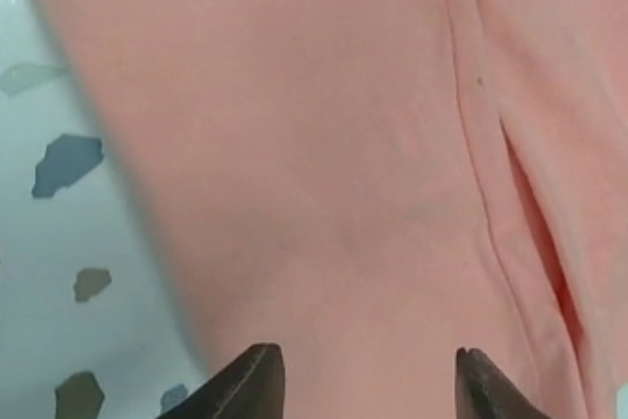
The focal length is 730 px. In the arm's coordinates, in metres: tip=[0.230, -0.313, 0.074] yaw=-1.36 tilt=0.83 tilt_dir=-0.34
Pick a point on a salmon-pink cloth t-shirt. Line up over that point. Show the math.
Salmon-pink cloth t-shirt: at (384, 30)
Going straight down, the gripper lands at: (257, 293)
Offset right in the image ≈ 0.040 m
Offset up in the image ≈ 0.074 m
Image right, in the arm's axes = (cos(yaw), sin(yaw)) = (cos(-1.36), sin(-1.36)) = (0.209, -0.978)
Image up, in the arm's axes = (-sin(yaw), cos(yaw)) = (0.978, 0.209)
Move = offset right × image right + offset up × image up = 0.040 × (0.209, -0.978) + 0.074 × (0.978, 0.209) = (0.081, -0.024) m
Goal = tip + move = (0.230, -0.313) + (0.081, -0.024) = (0.311, -0.337) m
Distance to move = √(0.081² + (-0.024)²) = 0.084 m
Lined up before the move (within 0.02 m)? 0.084 ≥ 0.02, so no
